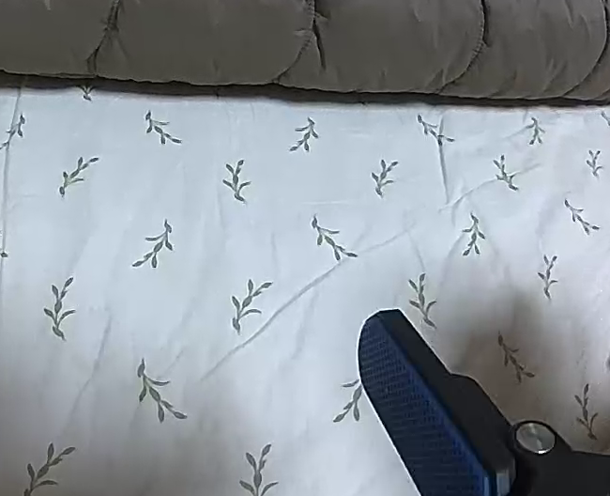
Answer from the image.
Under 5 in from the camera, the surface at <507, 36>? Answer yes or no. no
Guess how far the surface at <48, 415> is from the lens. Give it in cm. 19.6 cm
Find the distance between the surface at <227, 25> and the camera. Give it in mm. 261 mm
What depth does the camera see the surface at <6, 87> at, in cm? 28.3 cm
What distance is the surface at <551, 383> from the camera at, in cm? 24.9 cm
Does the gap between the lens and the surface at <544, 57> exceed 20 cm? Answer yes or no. yes
